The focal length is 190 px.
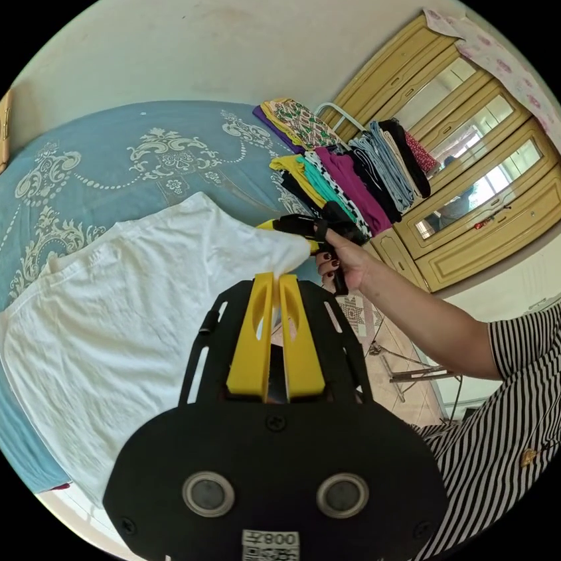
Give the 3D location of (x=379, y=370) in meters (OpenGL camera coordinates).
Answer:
(1.117, -1.001, -1.785)

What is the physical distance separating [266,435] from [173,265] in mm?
347

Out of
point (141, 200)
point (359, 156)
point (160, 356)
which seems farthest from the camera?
point (359, 156)

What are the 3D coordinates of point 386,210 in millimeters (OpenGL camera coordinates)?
(633, 413, -961)

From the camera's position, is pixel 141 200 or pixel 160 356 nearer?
pixel 160 356

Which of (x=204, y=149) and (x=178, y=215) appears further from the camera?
(x=204, y=149)

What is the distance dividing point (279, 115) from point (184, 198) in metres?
1.021

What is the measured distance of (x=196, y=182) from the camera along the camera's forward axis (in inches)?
17.54

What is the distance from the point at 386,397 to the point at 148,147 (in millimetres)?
2747

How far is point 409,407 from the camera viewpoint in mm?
1860

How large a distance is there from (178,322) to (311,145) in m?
1.156

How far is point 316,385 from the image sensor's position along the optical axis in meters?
0.064

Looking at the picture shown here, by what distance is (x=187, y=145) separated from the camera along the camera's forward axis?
50.5 centimetres

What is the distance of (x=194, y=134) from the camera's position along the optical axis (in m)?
0.554

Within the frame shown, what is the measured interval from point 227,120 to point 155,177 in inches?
26.40

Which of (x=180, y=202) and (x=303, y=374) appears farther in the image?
(x=180, y=202)

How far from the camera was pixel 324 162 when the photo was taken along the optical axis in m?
0.713

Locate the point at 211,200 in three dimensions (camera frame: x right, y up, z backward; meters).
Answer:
(-0.174, 0.202, -0.427)

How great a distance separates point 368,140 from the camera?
853mm

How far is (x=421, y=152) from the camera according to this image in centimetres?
91.6

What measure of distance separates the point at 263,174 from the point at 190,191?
321 mm

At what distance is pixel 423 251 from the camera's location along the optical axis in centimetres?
178.5

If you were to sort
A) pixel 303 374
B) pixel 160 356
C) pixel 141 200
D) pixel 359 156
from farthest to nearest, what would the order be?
pixel 359 156 > pixel 141 200 > pixel 160 356 > pixel 303 374
